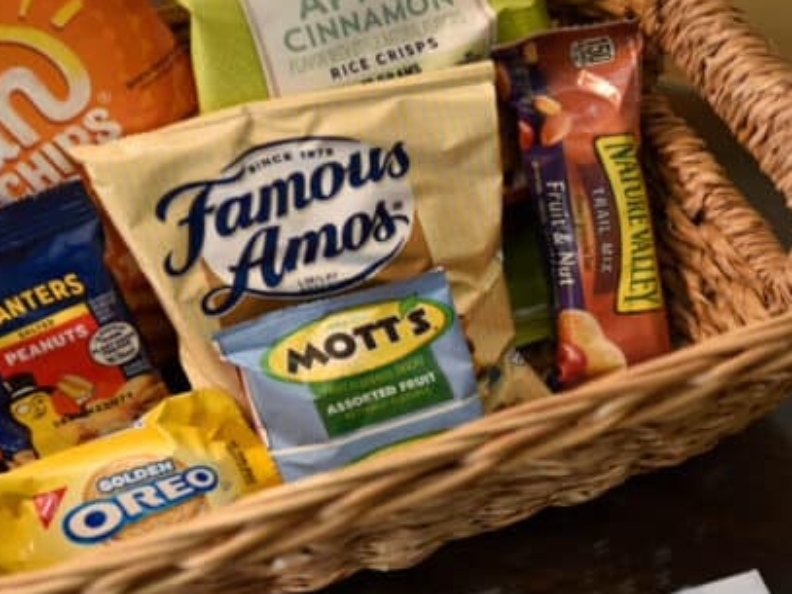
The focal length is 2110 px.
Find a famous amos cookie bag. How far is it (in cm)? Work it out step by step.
Position in the image: (318, 207)
Edge pixels: (115, 222), (501, 187)
Apparent size = sqrt((501 - 115)^2 + (222 - 187)^2) = 388 px
Actual size: about 13.3 cm
Distance from the camera = focal length * actual size / apparent size = 2110 * 13.3 / 388 = 72.3 cm
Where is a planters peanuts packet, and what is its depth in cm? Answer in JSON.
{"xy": [32, 322], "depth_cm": 73.4}
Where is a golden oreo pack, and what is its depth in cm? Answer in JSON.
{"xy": [111, 483], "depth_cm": 70.1}
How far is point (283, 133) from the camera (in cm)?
72.1
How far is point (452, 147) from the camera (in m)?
0.737
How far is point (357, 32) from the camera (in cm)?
76.1
